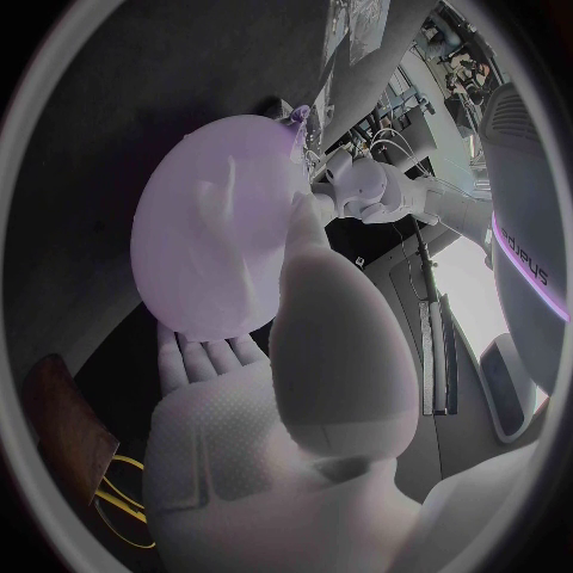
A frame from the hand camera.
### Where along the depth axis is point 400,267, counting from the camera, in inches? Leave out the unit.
77.0

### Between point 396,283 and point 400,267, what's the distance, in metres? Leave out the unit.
0.251

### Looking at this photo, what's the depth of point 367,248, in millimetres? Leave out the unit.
2639

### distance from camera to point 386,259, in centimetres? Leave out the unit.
231.1

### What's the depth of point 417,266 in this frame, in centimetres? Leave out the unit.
171.8

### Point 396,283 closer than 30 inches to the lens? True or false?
false

